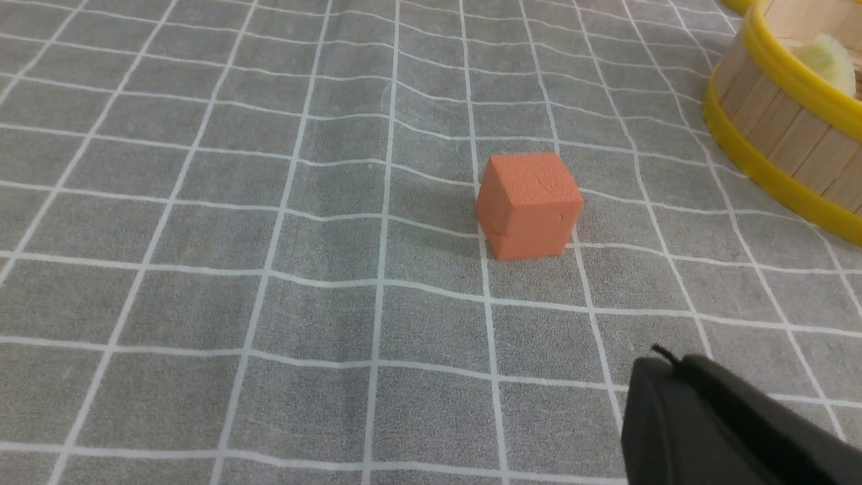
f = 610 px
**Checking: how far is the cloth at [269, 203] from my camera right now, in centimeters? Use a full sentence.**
Relative to the camera, the cloth at [269, 203] sits at a depth of 28.3 cm.

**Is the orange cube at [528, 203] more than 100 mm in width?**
No

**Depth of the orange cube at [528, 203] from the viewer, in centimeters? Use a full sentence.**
The estimated depth of the orange cube at [528, 203] from the camera is 26.3 cm.

